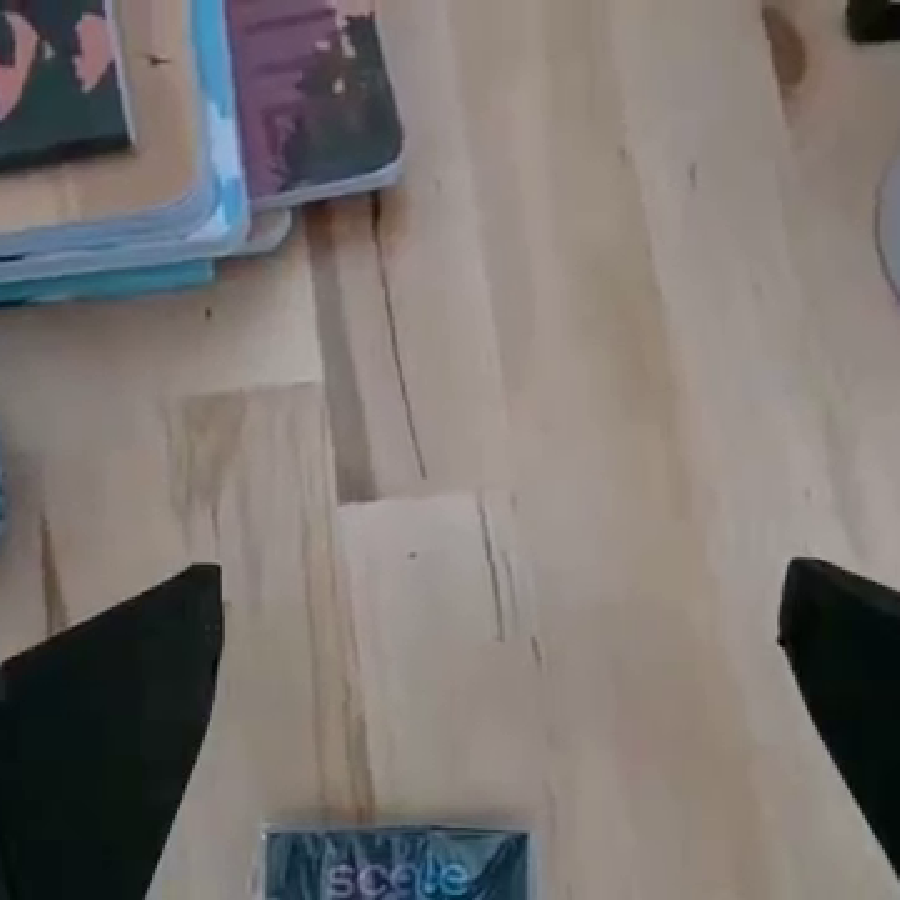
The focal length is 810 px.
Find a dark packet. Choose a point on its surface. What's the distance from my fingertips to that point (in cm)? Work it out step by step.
Where the fingertips would meet: pixel (504, 592), depth ≈ 10.9 cm
Dark packet: pixel (326, 863), depth ≈ 17.5 cm
Ahead = object depth − fingertip depth = 17.5 − 10.9 = 6.6 cm
Right of the fingertips ≈ -3.2 cm
Down from the fingertips ≈ 7.0 cm
Straight-line distance = √(ahead² + right² + down²) = √(6.6² + (-3.2)² + 7.0²) = 10.1 cm
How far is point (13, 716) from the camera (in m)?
0.064
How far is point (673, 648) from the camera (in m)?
0.195
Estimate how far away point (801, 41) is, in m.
0.223
